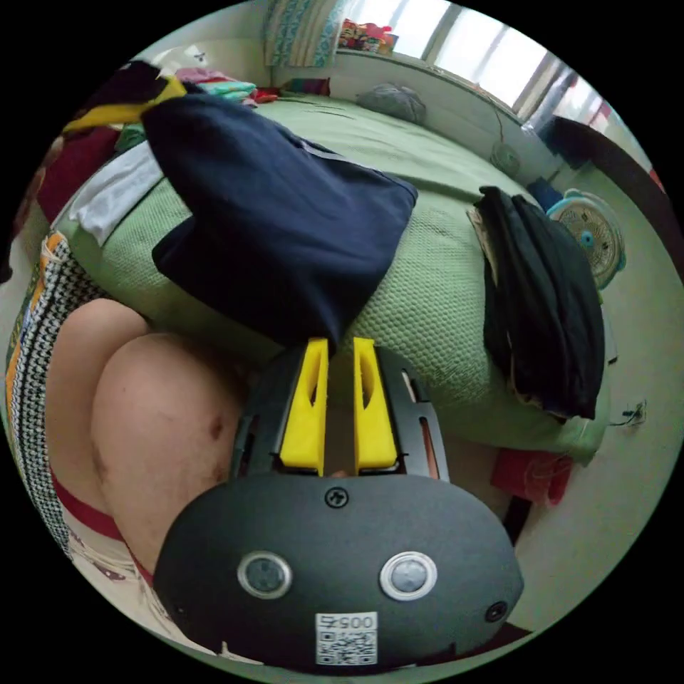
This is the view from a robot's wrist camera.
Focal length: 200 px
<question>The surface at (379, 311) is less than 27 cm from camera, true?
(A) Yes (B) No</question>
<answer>(A)</answer>
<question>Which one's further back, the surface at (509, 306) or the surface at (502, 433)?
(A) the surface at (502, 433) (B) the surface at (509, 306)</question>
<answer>(A)</answer>
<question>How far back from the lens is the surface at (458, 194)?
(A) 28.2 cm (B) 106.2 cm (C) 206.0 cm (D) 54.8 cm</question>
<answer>(A)</answer>
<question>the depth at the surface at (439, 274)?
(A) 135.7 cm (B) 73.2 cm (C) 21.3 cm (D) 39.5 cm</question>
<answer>(C)</answer>
